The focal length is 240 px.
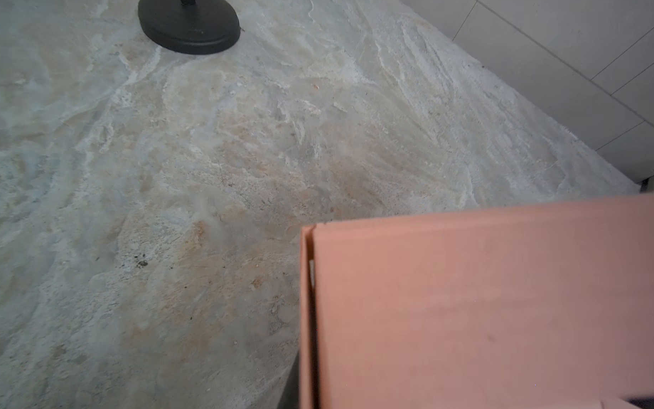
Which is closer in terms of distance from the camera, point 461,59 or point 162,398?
point 162,398

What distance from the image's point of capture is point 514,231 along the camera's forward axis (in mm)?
59

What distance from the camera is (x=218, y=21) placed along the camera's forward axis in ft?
0.996

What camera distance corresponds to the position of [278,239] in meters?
0.205

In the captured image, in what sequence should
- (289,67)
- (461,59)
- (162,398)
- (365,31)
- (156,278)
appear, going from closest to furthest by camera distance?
(162,398), (156,278), (289,67), (365,31), (461,59)

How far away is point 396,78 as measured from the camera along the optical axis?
1.220 ft

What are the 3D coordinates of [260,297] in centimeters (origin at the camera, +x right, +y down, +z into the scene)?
(-5.2, 6.7, 17.9)

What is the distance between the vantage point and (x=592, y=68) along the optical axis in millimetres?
424

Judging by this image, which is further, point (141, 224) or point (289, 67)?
point (289, 67)

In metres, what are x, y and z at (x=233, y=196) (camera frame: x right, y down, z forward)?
(-0.085, -0.006, 0.214)

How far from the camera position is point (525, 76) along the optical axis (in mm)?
481

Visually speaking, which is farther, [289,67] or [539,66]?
[539,66]

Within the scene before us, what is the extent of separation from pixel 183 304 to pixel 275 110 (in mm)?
207

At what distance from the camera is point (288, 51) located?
1.106ft

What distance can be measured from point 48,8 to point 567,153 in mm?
710

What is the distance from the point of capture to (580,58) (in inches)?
16.85

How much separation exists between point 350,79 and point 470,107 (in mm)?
196

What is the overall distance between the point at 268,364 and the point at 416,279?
0.151 meters

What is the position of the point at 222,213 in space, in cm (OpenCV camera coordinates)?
(-9.1, 0.8, 20.4)

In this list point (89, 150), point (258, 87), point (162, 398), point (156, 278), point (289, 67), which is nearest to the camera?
point (162, 398)

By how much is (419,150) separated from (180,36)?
0.309 metres

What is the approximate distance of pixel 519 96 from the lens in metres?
0.440

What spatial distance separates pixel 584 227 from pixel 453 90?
0.400 metres
